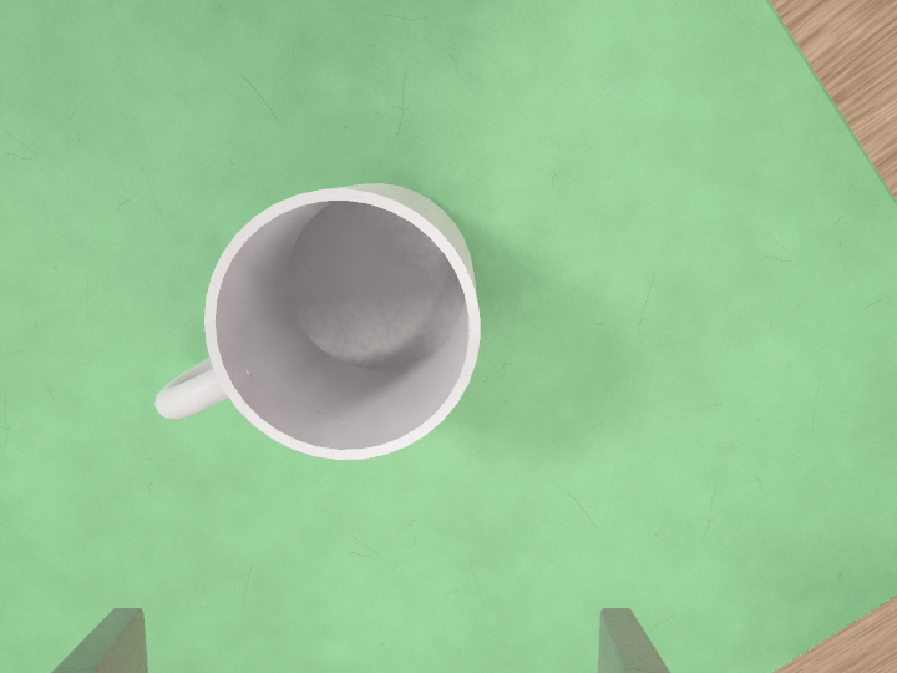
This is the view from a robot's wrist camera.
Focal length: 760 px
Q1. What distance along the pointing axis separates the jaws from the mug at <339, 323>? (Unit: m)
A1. 0.199 m

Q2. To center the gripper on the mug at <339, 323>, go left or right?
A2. left

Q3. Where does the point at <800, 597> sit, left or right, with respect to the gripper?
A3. right

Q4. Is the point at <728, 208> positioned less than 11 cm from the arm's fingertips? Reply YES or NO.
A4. NO

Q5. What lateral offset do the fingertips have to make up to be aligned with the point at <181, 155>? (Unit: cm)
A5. left by 9.1 cm

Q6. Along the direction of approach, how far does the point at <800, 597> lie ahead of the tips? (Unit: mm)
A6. 203 mm

